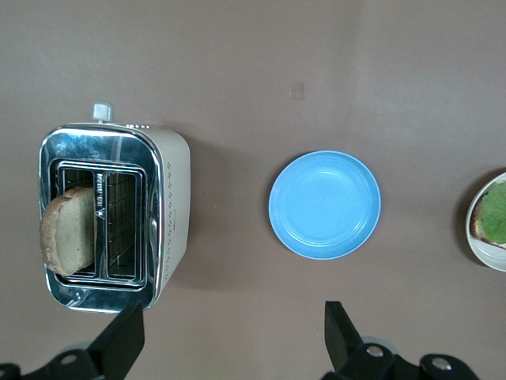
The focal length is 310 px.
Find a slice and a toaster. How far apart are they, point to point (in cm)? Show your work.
Slice: pixel (67, 225), depth ≈ 35.9 cm
Toaster: pixel (134, 165), depth ≈ 36.6 cm
Offset across the image ≈ 10.5 cm
Depth offset = 36.6 − 35.9 = 0.7 cm
Distance = √(offset across the image² + depth offset²) = √(10.5² + 0.7²) = 10.5 cm
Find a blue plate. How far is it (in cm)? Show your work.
Pixel: (326, 198)
Opposite edges: (269, 205), (380, 205)
Size in the image = 380 − 269 = 111 px
Physical size ≈ 20.0 cm
Distance from the camera = focal length × physical size / size in the image = 310 × 20.0 / 111 = 55.9 cm
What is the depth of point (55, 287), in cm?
40.0
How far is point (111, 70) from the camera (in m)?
0.52
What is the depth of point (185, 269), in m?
0.59
